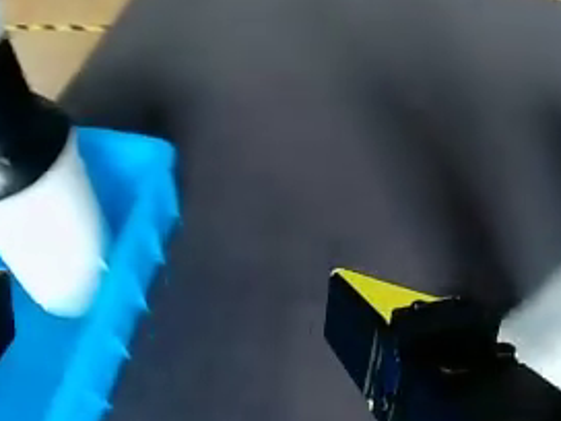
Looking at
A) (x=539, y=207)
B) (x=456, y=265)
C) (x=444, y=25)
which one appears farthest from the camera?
(x=444, y=25)

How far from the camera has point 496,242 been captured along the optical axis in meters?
0.295

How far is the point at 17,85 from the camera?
0.131 m

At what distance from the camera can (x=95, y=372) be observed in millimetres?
184

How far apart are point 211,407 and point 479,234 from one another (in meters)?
0.214

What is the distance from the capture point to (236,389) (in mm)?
232

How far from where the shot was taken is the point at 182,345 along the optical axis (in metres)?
0.245

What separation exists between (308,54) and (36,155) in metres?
0.327

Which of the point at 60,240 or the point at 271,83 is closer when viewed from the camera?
the point at 60,240

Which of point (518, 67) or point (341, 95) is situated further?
point (518, 67)

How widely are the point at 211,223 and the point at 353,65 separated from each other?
0.727 ft

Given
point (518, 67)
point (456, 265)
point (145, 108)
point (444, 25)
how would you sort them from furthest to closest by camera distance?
point (444, 25) > point (518, 67) > point (145, 108) > point (456, 265)

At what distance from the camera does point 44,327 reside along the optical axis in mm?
236

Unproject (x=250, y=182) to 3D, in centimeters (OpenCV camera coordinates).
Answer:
(-2.2, -2.1, 32.1)

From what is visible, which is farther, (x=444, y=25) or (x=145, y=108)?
(x=444, y=25)

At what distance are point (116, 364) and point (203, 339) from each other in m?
0.053

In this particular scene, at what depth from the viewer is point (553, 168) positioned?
0.335 m

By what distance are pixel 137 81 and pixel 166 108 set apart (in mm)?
53

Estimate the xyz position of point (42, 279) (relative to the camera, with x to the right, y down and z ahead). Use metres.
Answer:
(-0.114, 0.038, 0.191)

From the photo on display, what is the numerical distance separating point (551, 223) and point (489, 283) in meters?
0.084

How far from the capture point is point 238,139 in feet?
1.132

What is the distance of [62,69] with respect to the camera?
1.566m

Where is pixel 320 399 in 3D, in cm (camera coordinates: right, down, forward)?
(2.7, 10.7, 23.1)
